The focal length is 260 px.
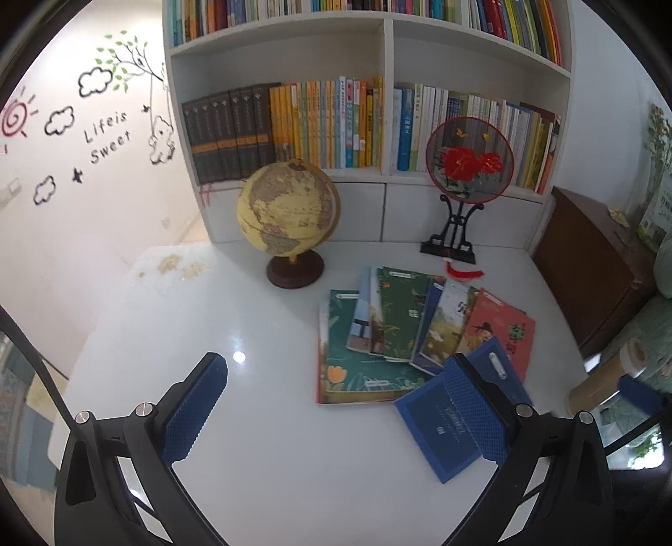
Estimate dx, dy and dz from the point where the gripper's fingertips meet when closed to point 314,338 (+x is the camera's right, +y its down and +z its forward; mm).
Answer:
(-34, 72, 329)

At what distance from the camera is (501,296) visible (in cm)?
50.8

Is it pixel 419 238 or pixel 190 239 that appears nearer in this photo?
pixel 419 238

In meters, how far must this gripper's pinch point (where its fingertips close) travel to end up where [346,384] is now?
0.28

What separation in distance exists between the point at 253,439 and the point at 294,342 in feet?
0.63

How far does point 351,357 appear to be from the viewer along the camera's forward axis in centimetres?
41.1

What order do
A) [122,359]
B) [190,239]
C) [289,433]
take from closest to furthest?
1. [289,433]
2. [122,359]
3. [190,239]

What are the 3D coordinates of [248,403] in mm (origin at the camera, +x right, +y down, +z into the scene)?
(-135, 198, 366)

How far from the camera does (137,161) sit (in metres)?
1.28

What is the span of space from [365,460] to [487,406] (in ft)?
1.04

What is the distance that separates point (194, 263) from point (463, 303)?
657 millimetres

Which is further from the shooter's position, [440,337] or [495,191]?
[495,191]

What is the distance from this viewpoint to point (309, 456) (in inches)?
12.10

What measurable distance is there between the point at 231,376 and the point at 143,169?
71.49 inches

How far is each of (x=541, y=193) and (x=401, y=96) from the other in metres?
0.46

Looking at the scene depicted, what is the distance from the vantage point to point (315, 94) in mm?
446

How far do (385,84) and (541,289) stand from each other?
61.3 centimetres

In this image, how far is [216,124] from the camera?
18.16 inches

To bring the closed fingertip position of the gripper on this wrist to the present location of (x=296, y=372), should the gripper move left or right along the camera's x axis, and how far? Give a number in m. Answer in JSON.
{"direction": "left", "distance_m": 0.061}

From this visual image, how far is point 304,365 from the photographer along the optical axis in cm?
42.1

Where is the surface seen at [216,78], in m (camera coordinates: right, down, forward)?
(-0.331, -0.569, 0.508)

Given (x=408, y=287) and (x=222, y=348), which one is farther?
(x=408, y=287)

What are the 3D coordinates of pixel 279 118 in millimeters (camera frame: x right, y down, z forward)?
(-121, -362, 487)

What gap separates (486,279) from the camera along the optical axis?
1.797ft

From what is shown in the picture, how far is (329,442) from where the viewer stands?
324 mm

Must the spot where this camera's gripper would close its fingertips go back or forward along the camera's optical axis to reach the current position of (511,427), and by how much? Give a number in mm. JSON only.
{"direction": "back", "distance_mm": 75}

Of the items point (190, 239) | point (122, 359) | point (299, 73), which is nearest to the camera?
point (122, 359)
